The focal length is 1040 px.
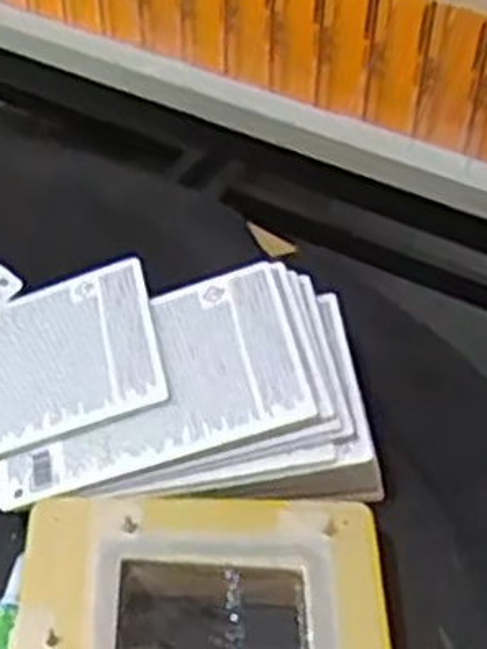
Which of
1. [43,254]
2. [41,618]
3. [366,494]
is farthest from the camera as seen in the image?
[43,254]

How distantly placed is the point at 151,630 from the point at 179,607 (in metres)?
0.02

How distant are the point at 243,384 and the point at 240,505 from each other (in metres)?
0.06

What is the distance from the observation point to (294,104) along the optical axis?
0.77 metres

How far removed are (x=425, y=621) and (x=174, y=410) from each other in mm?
161

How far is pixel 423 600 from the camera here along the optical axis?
525 mm

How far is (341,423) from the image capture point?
20.80 inches

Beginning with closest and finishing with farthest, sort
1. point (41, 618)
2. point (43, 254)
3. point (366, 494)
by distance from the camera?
1. point (41, 618)
2. point (366, 494)
3. point (43, 254)

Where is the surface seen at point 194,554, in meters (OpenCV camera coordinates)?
(-0.024, 0.110, 0.498)

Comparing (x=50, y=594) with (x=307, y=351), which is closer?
(x=50, y=594)

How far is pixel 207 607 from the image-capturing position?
1.580 feet

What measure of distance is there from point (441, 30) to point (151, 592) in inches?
16.02

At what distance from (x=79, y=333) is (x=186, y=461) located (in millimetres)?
111

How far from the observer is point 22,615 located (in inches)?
18.40

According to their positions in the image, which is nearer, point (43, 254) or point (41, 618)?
point (41, 618)

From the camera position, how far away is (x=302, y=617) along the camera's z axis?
486 millimetres

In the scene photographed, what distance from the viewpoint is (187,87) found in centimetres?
80.6

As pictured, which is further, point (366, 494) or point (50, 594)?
point (366, 494)

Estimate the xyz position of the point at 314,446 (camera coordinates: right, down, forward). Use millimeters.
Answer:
(35, 61, 523)

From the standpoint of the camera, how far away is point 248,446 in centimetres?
52.2

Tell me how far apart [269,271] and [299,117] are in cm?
21.6

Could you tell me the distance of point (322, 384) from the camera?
0.54 m

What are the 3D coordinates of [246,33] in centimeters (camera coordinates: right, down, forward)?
(0.2, -21.2, 76.4)
